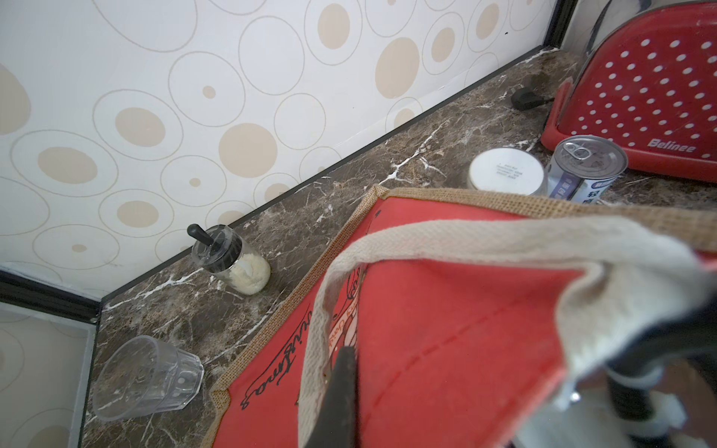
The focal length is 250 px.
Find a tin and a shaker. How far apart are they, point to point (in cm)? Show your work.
Tin: pixel (588, 161), depth: about 32.1 cm
Shaker: pixel (222, 254), depth: about 34.0 cm
Difference across the image: about 49.2 cm
Depth difference = 34.0 - 32.1 = 1.9 cm
Total distance = sqrt(difference across the image^2 + depth difference^2) = sqrt(49.2^2 + 1.9^2) = 49.2 cm
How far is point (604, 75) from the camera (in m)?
0.324
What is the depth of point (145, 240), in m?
0.490
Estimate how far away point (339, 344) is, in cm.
10.8
